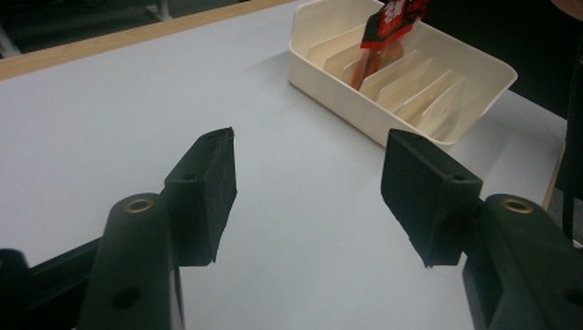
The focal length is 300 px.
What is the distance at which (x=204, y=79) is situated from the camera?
0.38 meters

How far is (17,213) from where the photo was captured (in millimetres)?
226

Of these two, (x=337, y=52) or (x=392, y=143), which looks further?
(x=337, y=52)

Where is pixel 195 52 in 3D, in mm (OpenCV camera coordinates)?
(-132, -155, 411)

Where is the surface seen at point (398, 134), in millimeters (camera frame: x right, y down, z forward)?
(36, -11, 101)

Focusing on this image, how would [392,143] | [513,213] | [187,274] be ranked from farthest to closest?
1. [187,274]
2. [392,143]
3. [513,213]

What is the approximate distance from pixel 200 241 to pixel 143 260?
0.02 metres

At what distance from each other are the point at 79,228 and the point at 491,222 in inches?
10.42

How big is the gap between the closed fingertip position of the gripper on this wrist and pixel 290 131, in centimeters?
23.5

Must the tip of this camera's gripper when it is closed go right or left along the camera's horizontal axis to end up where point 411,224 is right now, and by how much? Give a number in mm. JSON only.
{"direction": "right", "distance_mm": 32}

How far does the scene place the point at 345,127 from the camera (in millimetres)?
360

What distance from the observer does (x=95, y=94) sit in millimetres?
325

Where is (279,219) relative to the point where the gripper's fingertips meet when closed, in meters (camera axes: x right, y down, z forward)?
(-0.015, 0.052, 0.155)

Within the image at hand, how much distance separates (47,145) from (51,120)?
0.113 feet

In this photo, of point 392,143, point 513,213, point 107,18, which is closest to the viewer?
point 513,213

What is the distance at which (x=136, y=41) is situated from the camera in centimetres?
41.7

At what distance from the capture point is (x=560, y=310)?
47 millimetres

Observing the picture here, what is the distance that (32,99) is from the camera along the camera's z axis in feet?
1.00

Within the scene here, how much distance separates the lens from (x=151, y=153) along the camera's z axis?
28.6 cm

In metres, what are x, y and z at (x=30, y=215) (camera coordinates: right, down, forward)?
(-0.200, 0.038, 0.227)

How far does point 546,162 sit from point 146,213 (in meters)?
0.48

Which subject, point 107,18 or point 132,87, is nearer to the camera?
point 132,87

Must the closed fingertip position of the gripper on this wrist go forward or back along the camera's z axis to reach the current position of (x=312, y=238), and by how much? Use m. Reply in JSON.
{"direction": "forward", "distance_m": 0.148}

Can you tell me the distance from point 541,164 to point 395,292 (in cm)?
29.1

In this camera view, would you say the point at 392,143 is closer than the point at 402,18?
Yes

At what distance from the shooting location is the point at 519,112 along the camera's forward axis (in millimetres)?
452

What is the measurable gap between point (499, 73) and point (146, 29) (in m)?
0.49
